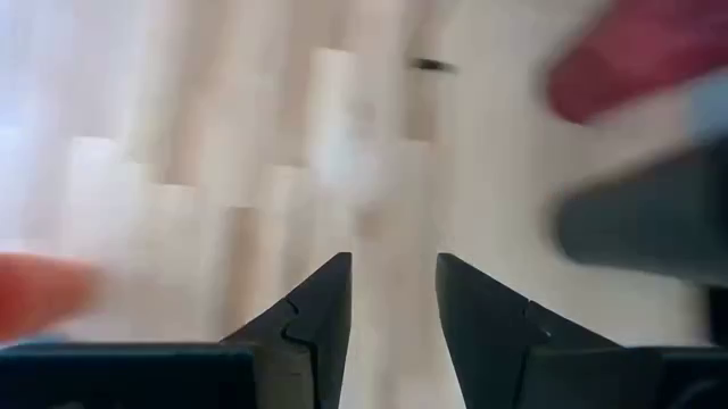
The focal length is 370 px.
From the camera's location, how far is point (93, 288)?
0.368 meters

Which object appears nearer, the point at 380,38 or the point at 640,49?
the point at 640,49

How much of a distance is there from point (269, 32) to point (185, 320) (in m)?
0.336

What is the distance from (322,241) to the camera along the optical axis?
40.5 cm

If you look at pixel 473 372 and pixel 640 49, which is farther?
pixel 640 49

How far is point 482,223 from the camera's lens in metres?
0.274

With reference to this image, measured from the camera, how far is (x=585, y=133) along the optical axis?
11.42 inches

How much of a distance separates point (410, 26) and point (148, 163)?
34.3cm

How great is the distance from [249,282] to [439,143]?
10.43 inches

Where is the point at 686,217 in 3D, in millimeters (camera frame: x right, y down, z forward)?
(156, 5, 178)

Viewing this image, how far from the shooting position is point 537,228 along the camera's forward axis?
27.6 centimetres

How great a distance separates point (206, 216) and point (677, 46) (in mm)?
404

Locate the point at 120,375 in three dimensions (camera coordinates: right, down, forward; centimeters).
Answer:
(-2.4, 1.6, 3.5)

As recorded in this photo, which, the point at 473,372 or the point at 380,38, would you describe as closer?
the point at 473,372

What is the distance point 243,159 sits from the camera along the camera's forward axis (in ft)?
1.338

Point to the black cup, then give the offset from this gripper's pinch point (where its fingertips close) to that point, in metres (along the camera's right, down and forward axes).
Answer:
(648,222), offset (0.145, -0.011, 0.091)

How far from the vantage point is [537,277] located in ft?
0.891

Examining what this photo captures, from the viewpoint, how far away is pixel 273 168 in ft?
1.345
